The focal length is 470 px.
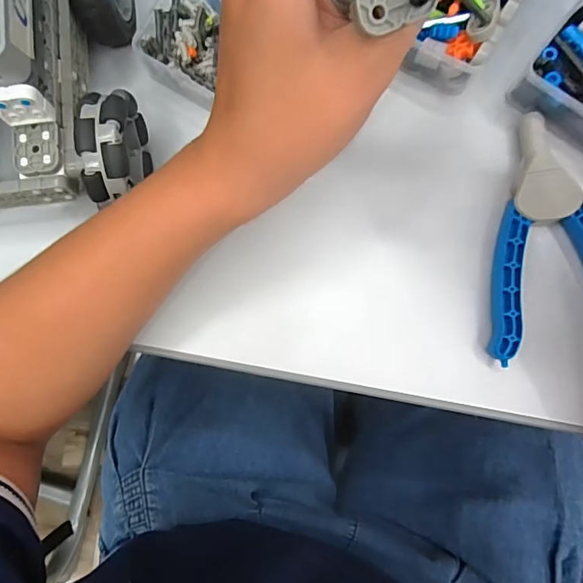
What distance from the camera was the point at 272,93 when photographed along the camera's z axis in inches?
6.72

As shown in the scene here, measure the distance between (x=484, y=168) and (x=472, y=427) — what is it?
0.268m

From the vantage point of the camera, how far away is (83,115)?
226 mm

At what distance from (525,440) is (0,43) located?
19.14 inches

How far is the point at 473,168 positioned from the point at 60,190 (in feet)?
0.759

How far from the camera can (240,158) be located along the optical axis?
0.602ft

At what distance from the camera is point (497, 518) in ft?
1.360

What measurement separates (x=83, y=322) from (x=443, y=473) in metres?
0.359

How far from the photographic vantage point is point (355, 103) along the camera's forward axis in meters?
0.179

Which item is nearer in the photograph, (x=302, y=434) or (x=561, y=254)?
(x=561, y=254)

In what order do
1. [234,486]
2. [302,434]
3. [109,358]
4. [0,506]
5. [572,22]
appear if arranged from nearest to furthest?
1. [0,506]
2. [109,358]
3. [572,22]
4. [234,486]
5. [302,434]

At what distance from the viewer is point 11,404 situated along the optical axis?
0.214 meters

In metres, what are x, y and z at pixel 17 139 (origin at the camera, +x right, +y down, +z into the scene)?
(-0.143, -0.079, 0.230)

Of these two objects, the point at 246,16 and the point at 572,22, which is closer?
the point at 246,16

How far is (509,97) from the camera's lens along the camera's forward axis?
0.967 ft

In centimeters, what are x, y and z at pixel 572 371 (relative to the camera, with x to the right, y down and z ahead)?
(15.1, 4.6, 28.3)

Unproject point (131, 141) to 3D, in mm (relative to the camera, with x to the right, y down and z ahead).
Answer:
(-91, -84, 260)

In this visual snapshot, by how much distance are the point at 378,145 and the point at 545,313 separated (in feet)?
0.435

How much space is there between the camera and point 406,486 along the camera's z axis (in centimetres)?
43.9

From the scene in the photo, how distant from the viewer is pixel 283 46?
0.164m

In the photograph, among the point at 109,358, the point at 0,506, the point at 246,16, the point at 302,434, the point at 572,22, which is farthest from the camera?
the point at 302,434

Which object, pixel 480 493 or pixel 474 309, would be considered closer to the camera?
pixel 474 309

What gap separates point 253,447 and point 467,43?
335mm
